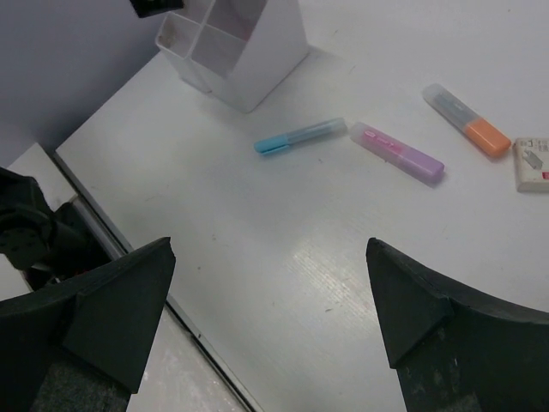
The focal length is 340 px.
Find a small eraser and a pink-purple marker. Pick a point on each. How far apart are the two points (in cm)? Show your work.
Small eraser: pixel (530, 152), depth ≈ 32.4 cm
Pink-purple marker: pixel (408, 159), depth ≈ 36.0 cm
Offset in the image plane ≈ 10.6 cm
Depth offset = 36.0 − 32.4 = 3.6 cm
Distance = √(offset in the image plane² + depth offset²) = √(10.6² + 3.6²) = 11.2 cm
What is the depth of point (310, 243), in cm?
36.9
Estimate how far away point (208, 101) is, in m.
0.528
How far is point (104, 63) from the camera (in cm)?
62.5
